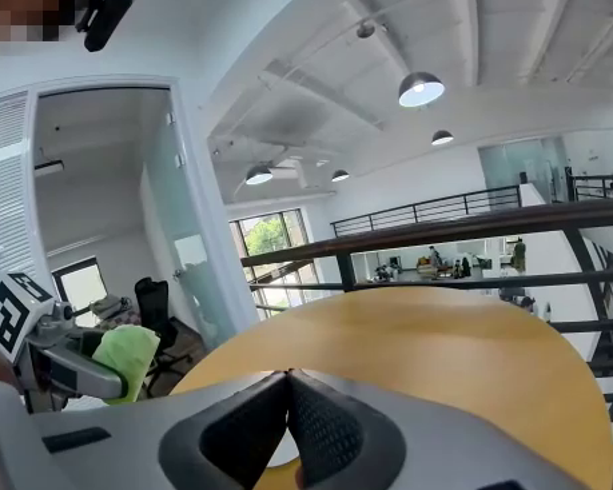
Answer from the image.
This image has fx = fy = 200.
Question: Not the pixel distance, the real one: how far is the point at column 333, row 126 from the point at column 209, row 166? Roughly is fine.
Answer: ~4.6 metres

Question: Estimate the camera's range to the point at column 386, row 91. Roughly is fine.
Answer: ~3.9 metres

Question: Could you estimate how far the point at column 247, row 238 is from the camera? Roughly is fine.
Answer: ~5.2 metres

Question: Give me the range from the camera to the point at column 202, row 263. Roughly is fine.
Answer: ~1.3 metres

